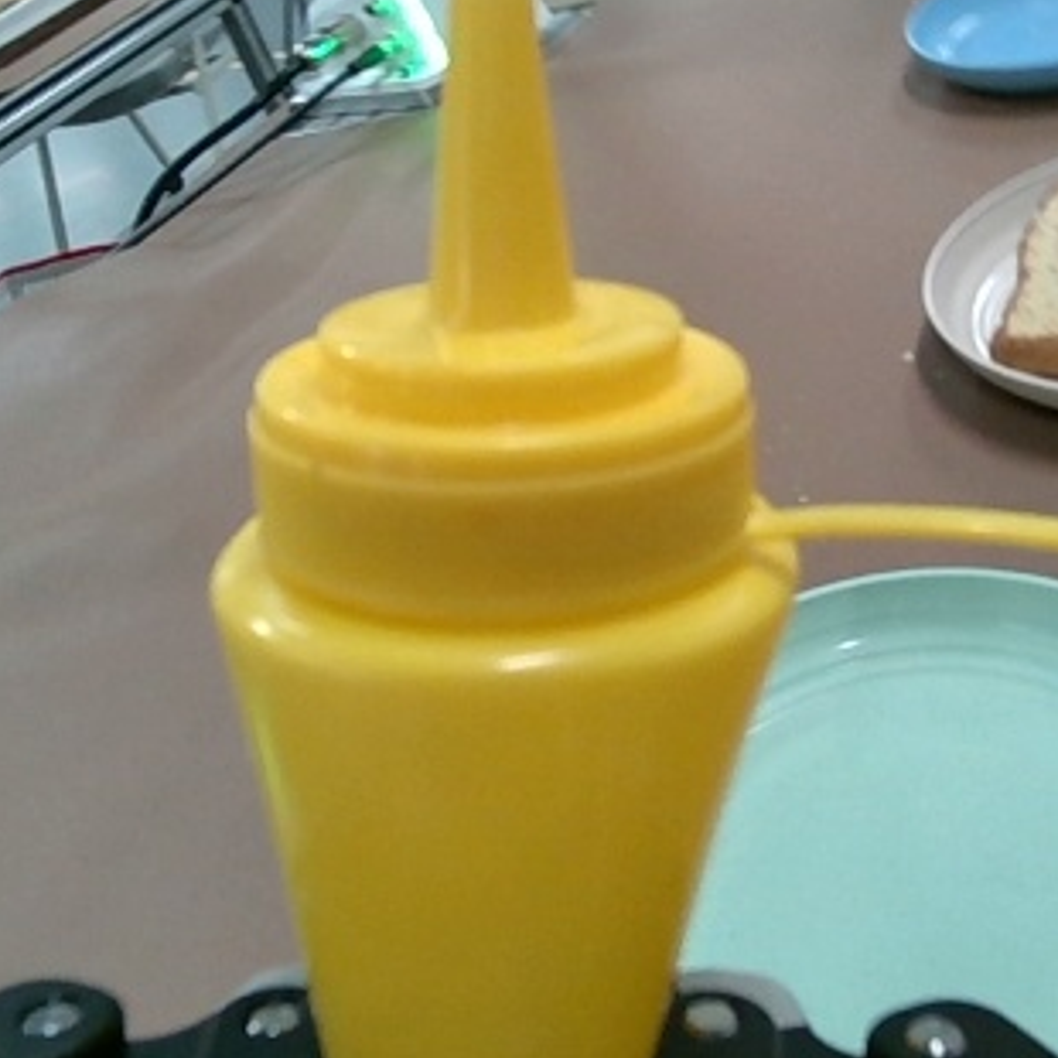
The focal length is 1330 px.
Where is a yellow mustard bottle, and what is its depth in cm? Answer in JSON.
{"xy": [503, 605], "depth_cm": 8.8}
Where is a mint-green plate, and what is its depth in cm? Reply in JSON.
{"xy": [1011, 796], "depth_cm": 36.1}
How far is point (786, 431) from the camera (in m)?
0.544
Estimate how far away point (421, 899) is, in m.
0.093
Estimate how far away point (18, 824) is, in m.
0.485
